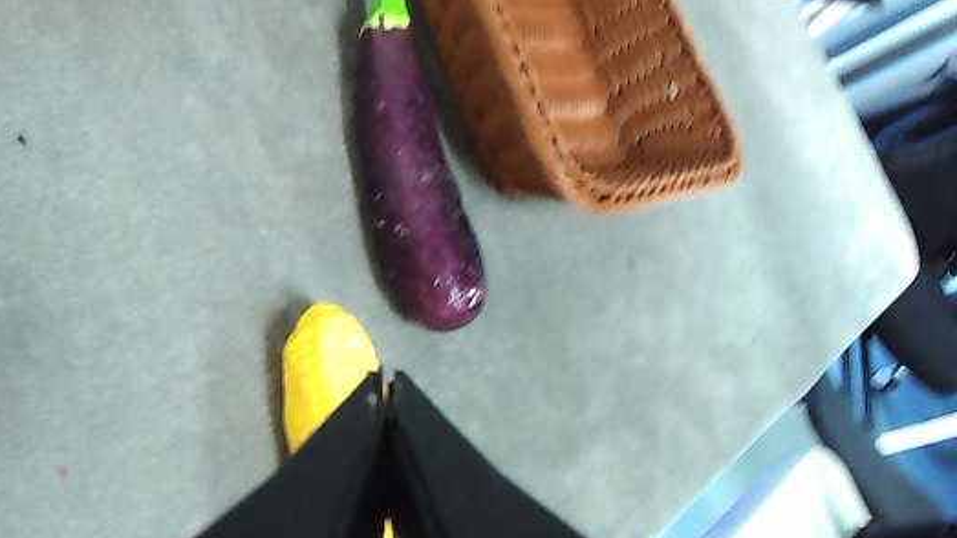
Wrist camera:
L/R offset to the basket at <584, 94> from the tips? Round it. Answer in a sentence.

I need to move sideways to line up with the basket at <584, 94>, and the move is 12 cm to the right.

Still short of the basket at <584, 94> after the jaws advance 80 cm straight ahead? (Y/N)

N

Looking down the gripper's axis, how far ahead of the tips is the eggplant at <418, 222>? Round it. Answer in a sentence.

The fingertips would draw level with the eggplant at <418, 222> after a forward move of 21 cm.

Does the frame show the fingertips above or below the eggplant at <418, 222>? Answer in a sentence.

The fingertips appear below the eggplant at <418, 222> in the frame.

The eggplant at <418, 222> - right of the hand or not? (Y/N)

Y

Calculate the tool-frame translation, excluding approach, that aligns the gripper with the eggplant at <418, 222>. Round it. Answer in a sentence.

To center the eggplant at <418, 222> on the tool axis, the gripper moves 1 cm to the right and 5 cm down.

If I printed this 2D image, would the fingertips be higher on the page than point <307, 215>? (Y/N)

N.

